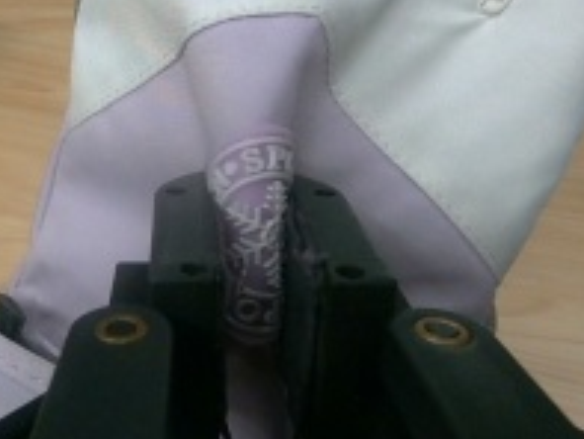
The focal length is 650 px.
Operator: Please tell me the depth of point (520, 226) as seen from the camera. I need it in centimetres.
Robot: 15.0cm.
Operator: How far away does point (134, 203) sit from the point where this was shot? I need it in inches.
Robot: Estimated at 5.4in.
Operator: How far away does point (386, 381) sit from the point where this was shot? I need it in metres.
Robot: It's about 0.076m away.
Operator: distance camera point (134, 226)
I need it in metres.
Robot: It's 0.139m away.
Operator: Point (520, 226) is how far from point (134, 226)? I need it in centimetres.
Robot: They're about 8.4cm apart.
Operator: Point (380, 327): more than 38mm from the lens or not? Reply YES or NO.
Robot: YES
